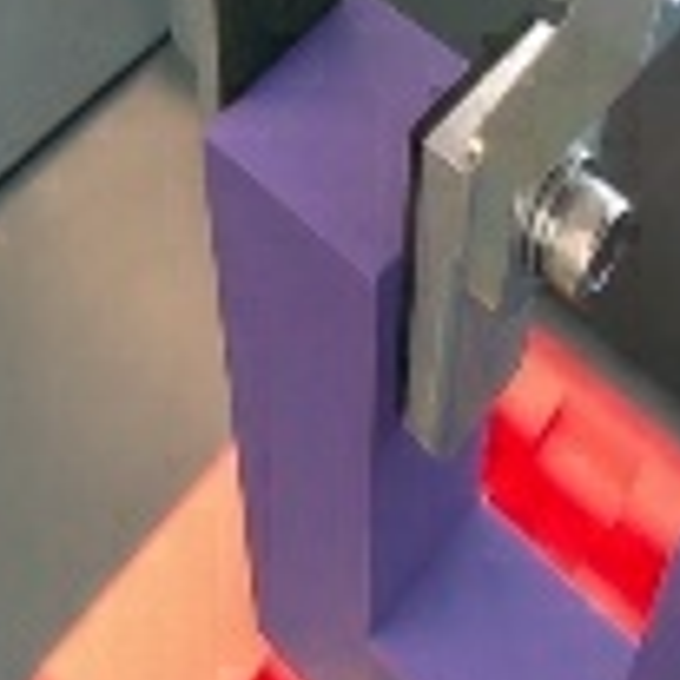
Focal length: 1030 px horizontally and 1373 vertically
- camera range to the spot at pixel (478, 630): 18 centimeters
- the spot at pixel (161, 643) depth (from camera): 39 centimeters
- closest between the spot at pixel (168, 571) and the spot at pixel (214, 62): The spot at pixel (214, 62)
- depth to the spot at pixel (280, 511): 18 centimeters
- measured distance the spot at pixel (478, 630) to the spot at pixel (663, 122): 34 centimeters
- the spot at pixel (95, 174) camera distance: 59 centimeters
